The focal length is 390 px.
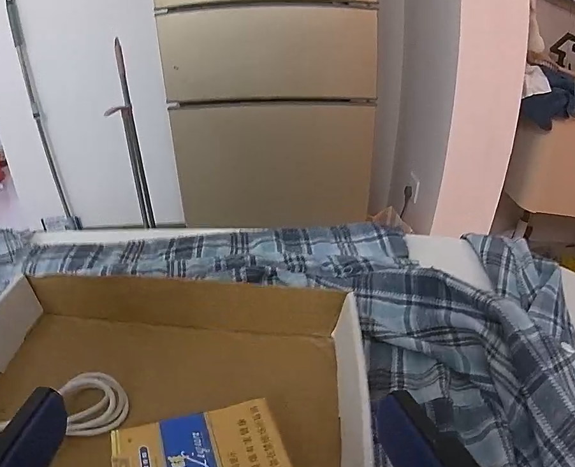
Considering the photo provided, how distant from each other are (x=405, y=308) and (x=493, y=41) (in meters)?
1.011

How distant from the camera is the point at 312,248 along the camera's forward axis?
0.359 m

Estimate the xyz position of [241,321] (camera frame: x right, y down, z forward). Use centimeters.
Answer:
(-3.0, 5.9, 26.0)

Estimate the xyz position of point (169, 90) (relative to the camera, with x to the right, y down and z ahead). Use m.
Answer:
(-0.276, -0.362, 0.896)

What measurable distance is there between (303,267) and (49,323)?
20.8 cm

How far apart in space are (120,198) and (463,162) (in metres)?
1.356

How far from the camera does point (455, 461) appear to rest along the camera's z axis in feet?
0.240

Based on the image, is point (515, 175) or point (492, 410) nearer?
point (492, 410)

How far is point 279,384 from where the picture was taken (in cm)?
22.8

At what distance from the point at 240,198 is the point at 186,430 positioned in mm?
909

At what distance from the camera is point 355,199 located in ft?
3.507

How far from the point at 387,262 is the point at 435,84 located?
101.0 centimetres

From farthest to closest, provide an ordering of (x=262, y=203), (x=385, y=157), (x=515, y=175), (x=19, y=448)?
1. (x=385, y=157)
2. (x=515, y=175)
3. (x=262, y=203)
4. (x=19, y=448)

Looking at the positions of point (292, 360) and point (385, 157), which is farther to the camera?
point (385, 157)

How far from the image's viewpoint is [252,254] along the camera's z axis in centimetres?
34.3

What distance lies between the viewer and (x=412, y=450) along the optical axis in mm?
85

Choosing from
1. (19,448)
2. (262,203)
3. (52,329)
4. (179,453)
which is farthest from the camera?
(262,203)

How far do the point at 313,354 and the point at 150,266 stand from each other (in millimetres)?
158

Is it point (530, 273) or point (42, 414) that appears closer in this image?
point (42, 414)

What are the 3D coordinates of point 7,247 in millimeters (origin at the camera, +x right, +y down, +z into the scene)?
(-287, 7, 331)

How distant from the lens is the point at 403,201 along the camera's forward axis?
1.482 metres

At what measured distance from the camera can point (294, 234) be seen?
14.74 inches

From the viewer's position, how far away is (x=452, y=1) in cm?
90.5
